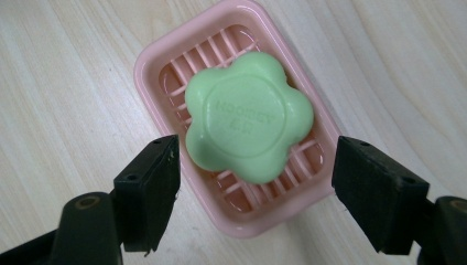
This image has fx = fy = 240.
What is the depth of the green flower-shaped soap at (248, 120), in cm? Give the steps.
Actual size ≈ 6.1 cm
Edges: (248, 53), (248, 181)
Size in the image = 181 − 53 = 128 px
Depth = focal length × actual size / size in the image = 240 × 6.1 / 128 = 11.4 cm
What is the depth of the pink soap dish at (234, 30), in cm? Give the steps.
Actual size ≈ 12.1 cm
Edges: (184, 24), (297, 213)
Size in the image = √((297 − 184)² + (213 − 24)²) = 220 px
Depth = focal length × actual size / size in the image = 240 × 12.1 / 220 = 13.2 cm
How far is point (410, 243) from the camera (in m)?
0.068
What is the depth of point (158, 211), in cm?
7.3
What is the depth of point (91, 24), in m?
0.173
